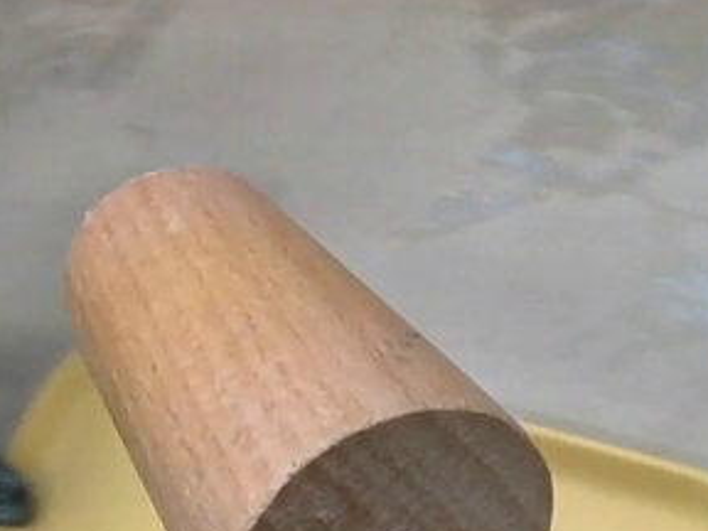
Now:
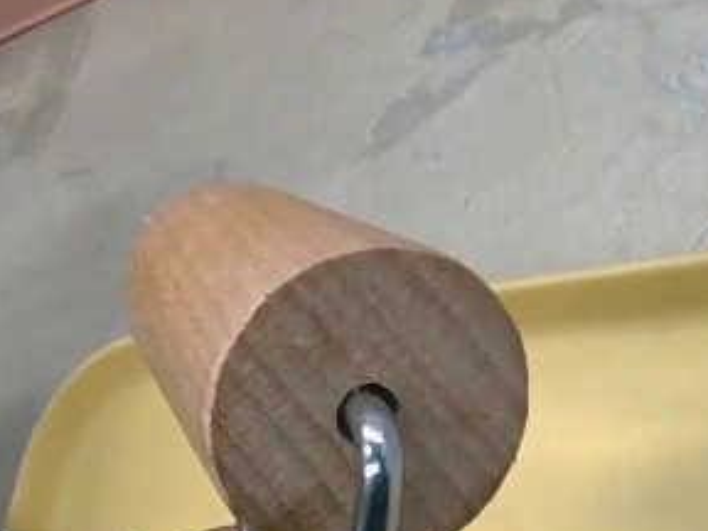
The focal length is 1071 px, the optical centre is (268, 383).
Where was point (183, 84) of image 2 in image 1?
[261, 88]
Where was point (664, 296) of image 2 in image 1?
[605, 470]
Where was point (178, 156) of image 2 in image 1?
[239, 157]
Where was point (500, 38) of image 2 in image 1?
[547, 178]
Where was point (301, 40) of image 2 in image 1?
[378, 96]
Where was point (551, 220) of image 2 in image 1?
[539, 362]
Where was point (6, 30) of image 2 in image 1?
out of view
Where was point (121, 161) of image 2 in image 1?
[186, 138]
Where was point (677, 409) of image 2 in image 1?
out of view
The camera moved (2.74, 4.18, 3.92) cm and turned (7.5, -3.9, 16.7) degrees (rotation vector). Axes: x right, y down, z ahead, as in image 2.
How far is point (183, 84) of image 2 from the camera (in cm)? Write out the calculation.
In image 1: (261, 88)
Lens distortion: small
Without the rotation = (261, 88) rotated by (-7.5, 3.9, -16.7) degrees = (270, 236)
Shift in y = 236 - 84 = 152 px
Pixels from centre = 236 - 383 = -147 px
Depth = (focal length × move down - pixels from centre × move ahead) / shift = (1071 × 4.18 - (-147) × 3.92) / 152 = (4476.78 - (-576.24)) / 152 = 5053.02 / 152 = 33.2 cm
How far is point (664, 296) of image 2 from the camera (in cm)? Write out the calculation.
In image 1: (605, 470)
Lens distortion: small
Without the rotation = (605, 470) rotated by (-7.5, 3.9, -16.7) degrees = (723, 499)
Shift in y = 499 - 296 = 203 px
Pixels from centre = 499 - 383 = 116 px
Depth = (focal length × move down - pixels from centre × move ahead) / shift = (1071 × 4.18 - 116 × 3.92) / 203 = (4476.78 - 454.72) / 203 = 4022.06 / 203 = 19.8 cm
